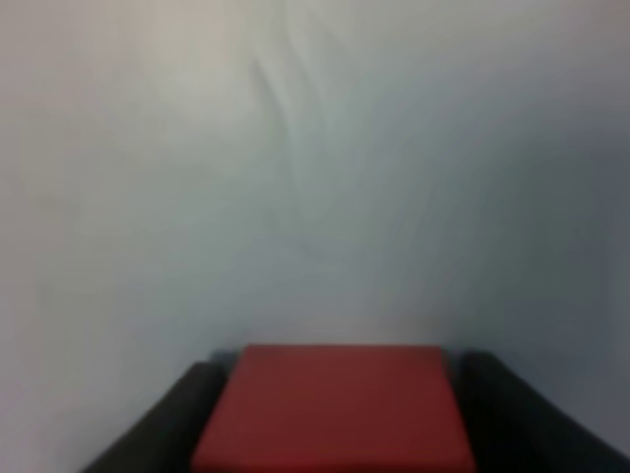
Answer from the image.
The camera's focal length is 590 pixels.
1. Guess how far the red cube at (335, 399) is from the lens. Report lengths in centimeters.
10.5 centimetres
